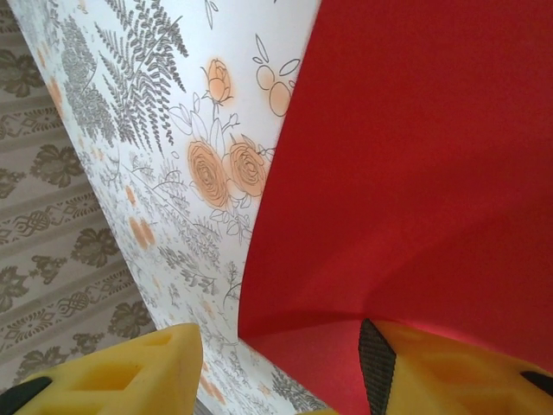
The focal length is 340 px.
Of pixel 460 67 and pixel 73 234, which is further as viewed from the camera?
pixel 73 234

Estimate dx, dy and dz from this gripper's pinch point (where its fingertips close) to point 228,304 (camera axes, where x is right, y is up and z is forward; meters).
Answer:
(-0.038, -0.035, 0.150)

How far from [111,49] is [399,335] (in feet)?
0.792

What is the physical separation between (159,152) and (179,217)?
5.0 cm

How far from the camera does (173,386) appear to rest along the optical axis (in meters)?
0.069

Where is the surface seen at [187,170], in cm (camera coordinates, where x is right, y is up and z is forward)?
(-5.6, 2.2, 20.7)

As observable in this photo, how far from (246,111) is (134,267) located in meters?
0.393

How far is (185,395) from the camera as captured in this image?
0.255ft

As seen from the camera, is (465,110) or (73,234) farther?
(73,234)

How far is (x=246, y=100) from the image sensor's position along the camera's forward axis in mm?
137

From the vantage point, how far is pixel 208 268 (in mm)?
244

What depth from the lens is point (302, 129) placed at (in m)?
0.114

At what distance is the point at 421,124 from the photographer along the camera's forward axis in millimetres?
85

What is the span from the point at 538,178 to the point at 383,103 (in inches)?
1.56

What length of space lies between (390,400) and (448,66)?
75mm

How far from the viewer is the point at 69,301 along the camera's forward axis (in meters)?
0.533

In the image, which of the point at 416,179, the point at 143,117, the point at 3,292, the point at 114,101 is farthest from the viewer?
the point at 3,292

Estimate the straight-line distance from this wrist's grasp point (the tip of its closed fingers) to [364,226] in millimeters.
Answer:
41

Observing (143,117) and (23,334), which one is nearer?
(143,117)

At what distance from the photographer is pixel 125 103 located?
0.793ft

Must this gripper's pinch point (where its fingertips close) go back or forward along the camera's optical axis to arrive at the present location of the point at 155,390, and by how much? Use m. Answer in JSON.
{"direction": "back", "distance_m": 0.034}

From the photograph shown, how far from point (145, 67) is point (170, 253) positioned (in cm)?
16.5

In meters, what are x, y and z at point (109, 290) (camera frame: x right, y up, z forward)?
(-0.289, -0.142, 0.570)

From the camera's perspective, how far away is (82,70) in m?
0.289

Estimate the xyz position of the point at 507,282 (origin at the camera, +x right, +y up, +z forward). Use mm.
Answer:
(57, -19, 84)

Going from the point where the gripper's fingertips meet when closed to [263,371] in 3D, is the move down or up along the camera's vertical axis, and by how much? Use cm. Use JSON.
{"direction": "down", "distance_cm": 8.3}

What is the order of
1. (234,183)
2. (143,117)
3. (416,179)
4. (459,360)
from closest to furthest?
(459,360), (416,179), (234,183), (143,117)
